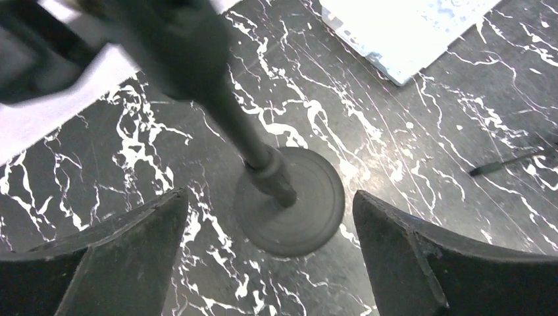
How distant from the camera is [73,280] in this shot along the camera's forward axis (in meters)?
0.07

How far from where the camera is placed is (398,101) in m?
0.30

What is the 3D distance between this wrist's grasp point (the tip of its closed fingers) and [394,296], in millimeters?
73

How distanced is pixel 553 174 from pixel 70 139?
1.700 feet

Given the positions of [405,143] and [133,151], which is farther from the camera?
[133,151]

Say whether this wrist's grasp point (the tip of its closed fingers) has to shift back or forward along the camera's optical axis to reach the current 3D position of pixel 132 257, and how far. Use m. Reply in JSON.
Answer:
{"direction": "back", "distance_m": 0.057}

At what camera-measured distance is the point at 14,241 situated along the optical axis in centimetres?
31.5

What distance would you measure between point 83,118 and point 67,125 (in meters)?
0.02

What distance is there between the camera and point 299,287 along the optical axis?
0.27 m

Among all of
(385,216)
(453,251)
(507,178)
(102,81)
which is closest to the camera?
(453,251)

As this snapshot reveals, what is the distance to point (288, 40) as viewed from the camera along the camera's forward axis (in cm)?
33.9

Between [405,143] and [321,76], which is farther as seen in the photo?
[321,76]

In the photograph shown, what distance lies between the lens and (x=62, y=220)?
314mm

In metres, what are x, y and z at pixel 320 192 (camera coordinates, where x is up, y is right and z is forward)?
(-0.032, 0.047, 0.288)

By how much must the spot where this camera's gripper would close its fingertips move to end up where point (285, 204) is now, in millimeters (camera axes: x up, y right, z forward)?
(-24, 13, 126)

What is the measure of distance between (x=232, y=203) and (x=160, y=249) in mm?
183

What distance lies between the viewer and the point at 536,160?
0.27 meters

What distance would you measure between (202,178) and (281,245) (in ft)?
0.36

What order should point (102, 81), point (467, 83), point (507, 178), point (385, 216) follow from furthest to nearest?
point (102, 81)
point (467, 83)
point (507, 178)
point (385, 216)

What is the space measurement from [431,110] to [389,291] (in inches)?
9.84

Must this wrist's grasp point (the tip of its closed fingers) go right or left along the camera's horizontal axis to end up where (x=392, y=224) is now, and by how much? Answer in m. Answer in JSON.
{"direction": "right", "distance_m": 0.045}

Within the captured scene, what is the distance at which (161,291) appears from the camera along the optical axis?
11.6 centimetres

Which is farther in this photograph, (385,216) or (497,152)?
(497,152)

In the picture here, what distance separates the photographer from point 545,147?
27.4 centimetres

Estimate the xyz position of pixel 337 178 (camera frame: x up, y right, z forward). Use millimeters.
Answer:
(-18, 65, 290)

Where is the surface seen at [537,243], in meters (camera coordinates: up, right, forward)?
(-0.075, 0.238, 0.254)

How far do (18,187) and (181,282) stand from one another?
0.23m
